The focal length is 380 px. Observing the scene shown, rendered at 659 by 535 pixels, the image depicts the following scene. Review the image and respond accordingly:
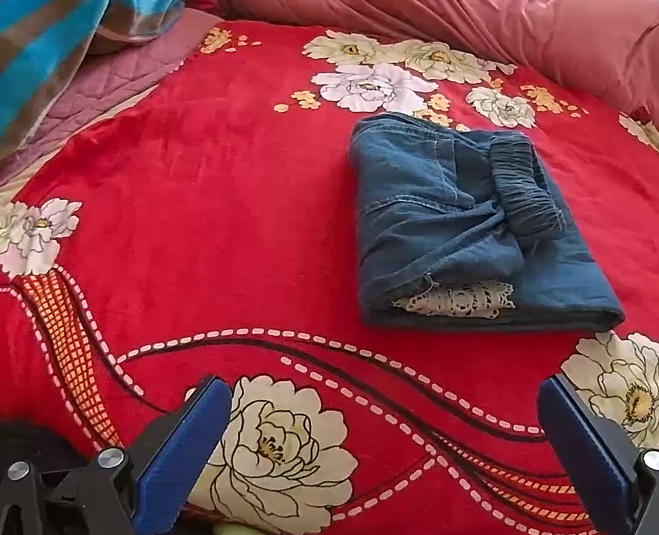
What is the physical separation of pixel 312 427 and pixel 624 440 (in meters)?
0.145

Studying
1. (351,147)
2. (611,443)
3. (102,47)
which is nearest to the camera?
(611,443)

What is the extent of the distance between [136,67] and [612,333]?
67.8 cm

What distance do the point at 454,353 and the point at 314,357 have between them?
0.079 m

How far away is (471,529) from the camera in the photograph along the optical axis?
14.7cm

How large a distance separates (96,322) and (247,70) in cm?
41.2

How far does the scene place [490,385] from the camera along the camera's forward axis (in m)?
0.191

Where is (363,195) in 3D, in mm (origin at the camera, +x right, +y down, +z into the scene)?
(21, -45, 234)

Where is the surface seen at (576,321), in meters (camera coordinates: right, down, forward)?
(0.158, 0.034, 0.205)

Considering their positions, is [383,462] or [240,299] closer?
[383,462]

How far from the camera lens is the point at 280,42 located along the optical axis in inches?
21.73

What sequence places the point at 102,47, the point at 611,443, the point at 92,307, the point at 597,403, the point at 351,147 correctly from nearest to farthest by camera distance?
the point at 611,443, the point at 597,403, the point at 92,307, the point at 351,147, the point at 102,47

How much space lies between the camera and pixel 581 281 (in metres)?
0.219

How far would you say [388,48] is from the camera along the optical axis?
549 millimetres

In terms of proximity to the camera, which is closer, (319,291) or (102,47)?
(319,291)

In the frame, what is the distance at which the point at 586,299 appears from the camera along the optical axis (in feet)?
0.665

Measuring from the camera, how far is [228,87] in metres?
0.437

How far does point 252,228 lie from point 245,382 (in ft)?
0.385

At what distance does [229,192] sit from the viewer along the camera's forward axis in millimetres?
296

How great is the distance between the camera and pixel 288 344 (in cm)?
20.7

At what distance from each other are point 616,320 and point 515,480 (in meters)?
0.134

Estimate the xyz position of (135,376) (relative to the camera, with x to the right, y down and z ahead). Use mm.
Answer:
(-112, 59, 189)
